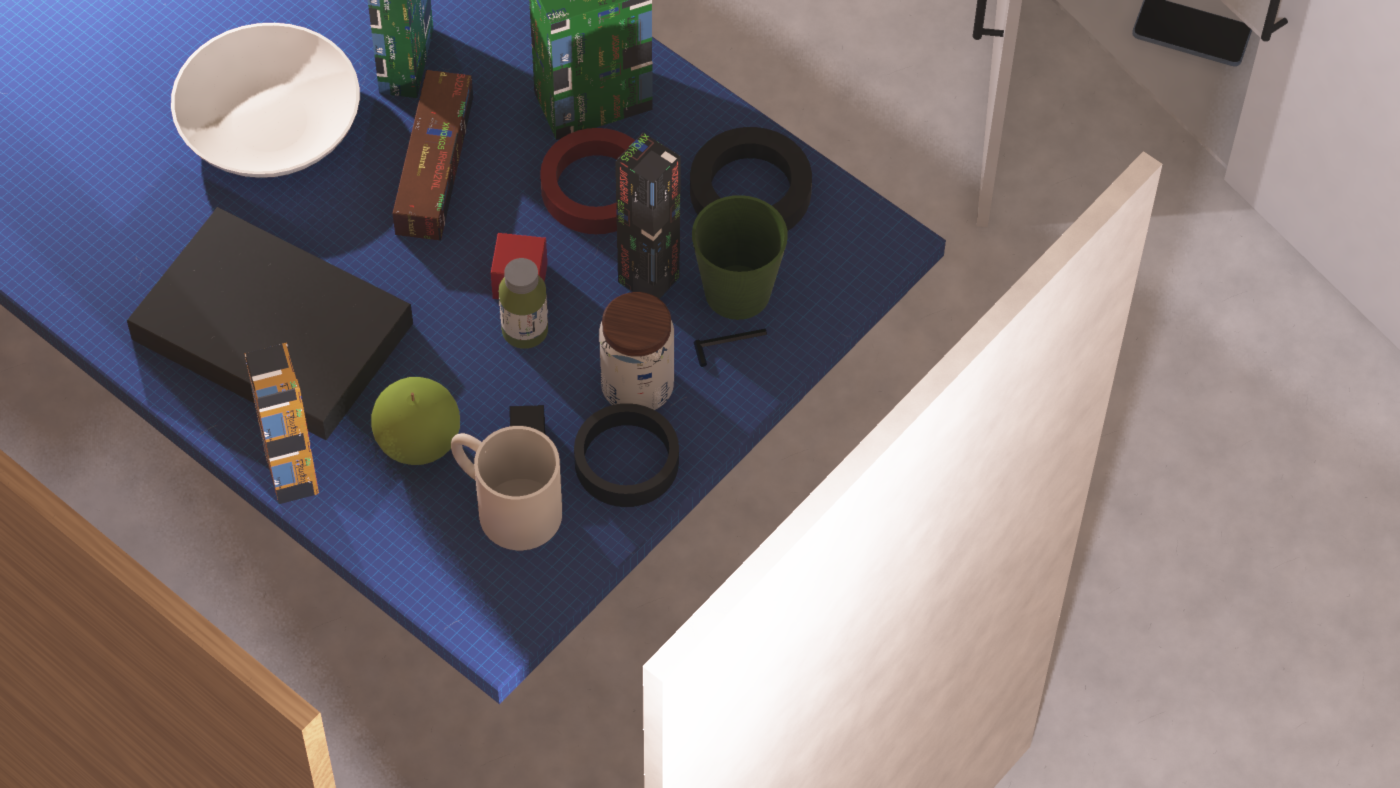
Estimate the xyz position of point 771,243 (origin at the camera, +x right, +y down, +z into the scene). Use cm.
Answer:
(6.5, -13.7, 294.7)

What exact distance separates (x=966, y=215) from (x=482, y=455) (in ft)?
4.586

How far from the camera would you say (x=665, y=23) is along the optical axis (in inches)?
166.14

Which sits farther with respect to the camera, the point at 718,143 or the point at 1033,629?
the point at 1033,629

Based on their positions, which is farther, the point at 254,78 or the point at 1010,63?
the point at 1010,63

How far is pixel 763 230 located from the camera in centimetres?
294.6

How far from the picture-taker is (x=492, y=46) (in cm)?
313.0

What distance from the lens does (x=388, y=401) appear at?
284.1 centimetres

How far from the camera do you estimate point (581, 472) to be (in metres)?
2.856

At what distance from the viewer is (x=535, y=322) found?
291.9 centimetres

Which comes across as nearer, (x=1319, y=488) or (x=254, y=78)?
(x=254, y=78)

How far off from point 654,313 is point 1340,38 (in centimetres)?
121.1

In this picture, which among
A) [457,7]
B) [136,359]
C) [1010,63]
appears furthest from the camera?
[1010,63]

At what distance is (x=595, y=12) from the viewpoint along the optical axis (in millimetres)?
2931

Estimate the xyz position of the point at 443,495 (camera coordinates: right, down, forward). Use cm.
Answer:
(-22.8, 9.0, 286.9)

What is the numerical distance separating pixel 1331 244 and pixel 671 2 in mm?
919

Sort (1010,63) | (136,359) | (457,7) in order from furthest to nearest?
(1010,63) → (457,7) → (136,359)

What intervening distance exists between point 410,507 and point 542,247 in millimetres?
276

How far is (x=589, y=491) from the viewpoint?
2.868 meters

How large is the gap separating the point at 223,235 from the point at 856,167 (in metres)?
1.307

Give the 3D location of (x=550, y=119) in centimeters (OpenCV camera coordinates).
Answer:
(-14.2, -26.1, 306.6)

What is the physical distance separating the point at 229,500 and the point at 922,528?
1.299 metres

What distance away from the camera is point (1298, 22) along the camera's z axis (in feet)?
12.339
